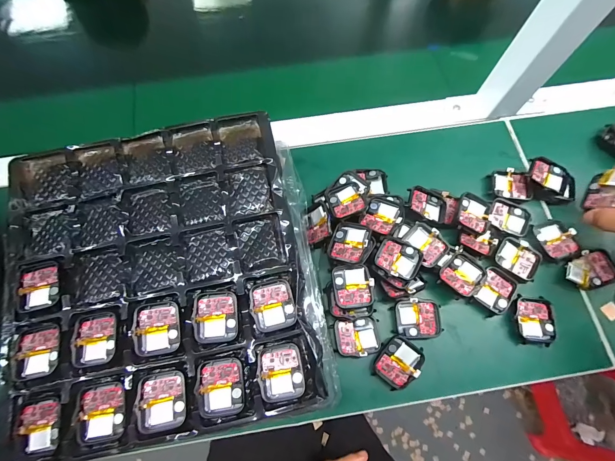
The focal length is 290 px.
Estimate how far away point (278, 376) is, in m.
0.235
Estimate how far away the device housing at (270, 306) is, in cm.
25.8
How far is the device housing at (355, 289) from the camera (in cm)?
28.2
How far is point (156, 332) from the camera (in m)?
0.240
